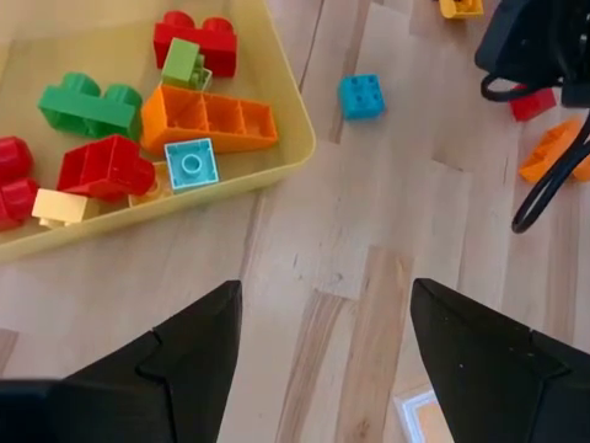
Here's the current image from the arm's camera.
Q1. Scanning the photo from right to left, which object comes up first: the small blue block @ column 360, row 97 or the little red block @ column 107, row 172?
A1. the small blue block

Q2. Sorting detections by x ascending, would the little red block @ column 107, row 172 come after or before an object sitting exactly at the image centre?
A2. before

